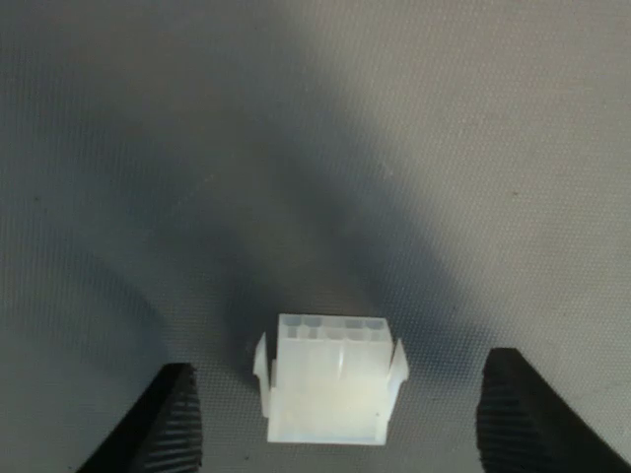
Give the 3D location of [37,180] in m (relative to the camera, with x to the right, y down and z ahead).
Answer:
(-0.052, -0.010, 0.114)

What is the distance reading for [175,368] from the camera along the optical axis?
4.49 inches

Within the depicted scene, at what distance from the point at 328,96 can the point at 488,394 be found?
0.063 meters

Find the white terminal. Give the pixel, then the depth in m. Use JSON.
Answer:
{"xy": [326, 389], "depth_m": 0.120}

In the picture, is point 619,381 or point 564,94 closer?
point 564,94

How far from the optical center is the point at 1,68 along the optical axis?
10.6 centimetres

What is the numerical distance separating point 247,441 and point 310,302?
3.9 centimetres

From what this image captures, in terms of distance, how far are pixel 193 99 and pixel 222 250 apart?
30mm

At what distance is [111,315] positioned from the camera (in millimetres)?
126

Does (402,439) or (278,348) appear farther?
(402,439)

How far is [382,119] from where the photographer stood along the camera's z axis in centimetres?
11.2

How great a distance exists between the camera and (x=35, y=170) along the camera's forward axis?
0.113 metres

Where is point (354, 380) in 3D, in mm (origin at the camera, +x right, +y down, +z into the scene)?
(8, 29, 120)

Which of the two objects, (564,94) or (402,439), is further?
(402,439)

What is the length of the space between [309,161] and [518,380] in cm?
5.4

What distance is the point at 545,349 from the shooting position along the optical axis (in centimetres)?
13.3

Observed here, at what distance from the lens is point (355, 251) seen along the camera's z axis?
4.81 inches

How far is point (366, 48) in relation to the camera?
0.107 metres
